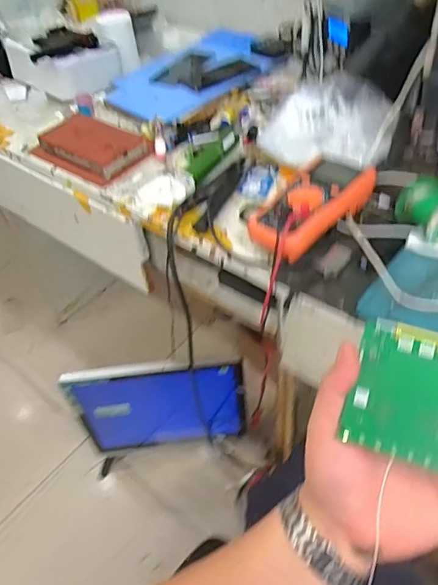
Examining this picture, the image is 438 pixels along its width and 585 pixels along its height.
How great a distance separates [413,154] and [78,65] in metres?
0.657

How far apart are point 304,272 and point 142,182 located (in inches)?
13.36

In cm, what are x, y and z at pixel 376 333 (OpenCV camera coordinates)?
(10.7, 2.8, 31.6)

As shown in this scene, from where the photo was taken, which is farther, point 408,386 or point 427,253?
point 427,253

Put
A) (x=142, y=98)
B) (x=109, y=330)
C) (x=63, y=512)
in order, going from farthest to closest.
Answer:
1. (x=109, y=330)
2. (x=63, y=512)
3. (x=142, y=98)

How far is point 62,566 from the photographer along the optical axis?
1.163m

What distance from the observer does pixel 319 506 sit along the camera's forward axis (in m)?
0.315

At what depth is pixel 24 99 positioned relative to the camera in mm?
976

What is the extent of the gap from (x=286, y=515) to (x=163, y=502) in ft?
3.227

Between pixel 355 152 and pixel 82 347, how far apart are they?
1251 millimetres

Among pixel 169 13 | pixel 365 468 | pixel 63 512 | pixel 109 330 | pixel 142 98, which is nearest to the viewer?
pixel 365 468

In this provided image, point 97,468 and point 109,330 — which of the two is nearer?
point 97,468

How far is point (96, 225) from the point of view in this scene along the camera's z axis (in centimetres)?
158.0

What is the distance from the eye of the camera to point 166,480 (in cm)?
122.5

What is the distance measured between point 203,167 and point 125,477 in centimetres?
87.8

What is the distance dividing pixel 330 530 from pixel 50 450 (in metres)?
1.094

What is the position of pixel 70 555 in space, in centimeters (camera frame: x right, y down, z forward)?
(-37.4, 66.3, 116.9)

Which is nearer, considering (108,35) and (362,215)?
(362,215)

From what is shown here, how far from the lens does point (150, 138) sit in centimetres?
81.2

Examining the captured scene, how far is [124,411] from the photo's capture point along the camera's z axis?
108.9 centimetres

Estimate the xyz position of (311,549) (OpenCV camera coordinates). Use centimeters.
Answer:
(6.3, 17.5, 31.6)

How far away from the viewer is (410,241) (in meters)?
0.575

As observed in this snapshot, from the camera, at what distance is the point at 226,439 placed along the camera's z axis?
4.043 ft
